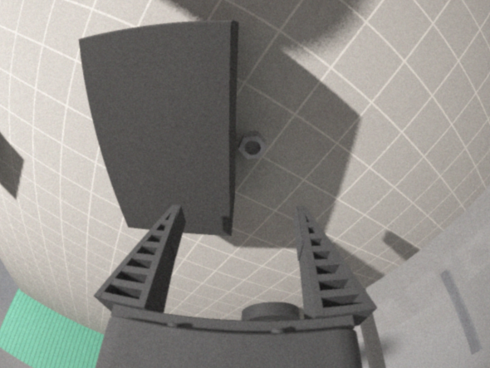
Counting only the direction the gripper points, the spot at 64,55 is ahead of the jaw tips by 5.7cm.
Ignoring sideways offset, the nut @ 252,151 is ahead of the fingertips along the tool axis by 5.3cm.
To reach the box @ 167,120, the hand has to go left.
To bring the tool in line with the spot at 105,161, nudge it left.
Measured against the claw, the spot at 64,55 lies left.
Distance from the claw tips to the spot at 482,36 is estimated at 22.6cm.
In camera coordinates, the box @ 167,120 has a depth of 10.5cm.
